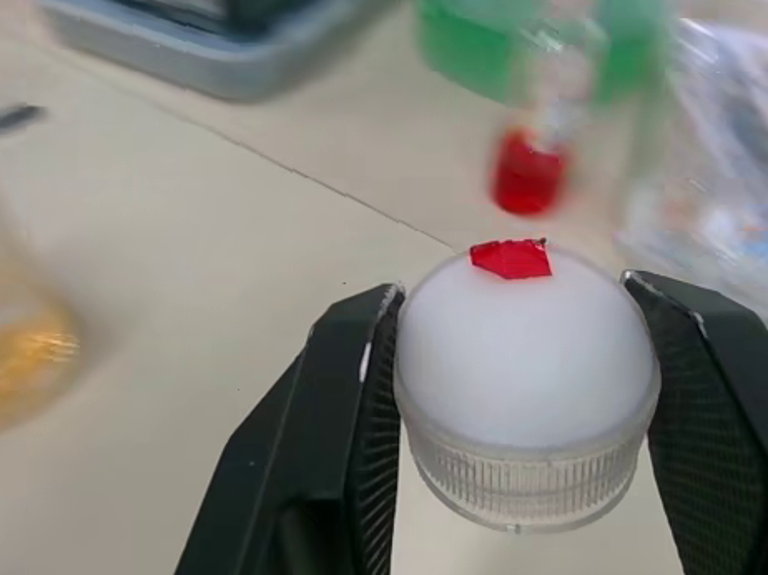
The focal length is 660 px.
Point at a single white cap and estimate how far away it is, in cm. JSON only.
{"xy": [526, 384], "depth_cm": 7.8}
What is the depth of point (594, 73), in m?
0.28
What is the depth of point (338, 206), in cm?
32.4
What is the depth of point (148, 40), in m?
0.36
